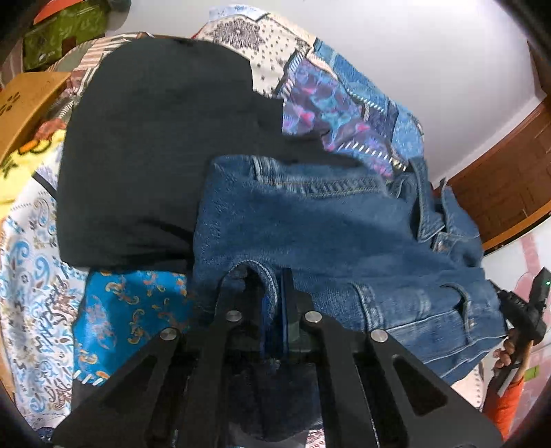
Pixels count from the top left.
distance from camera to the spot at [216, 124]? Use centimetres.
15.7 centimetres

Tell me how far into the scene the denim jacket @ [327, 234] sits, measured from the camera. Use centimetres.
12.5 centimetres

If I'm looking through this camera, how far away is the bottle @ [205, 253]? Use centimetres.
not found

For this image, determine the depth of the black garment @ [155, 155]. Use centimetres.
10.6 centimetres

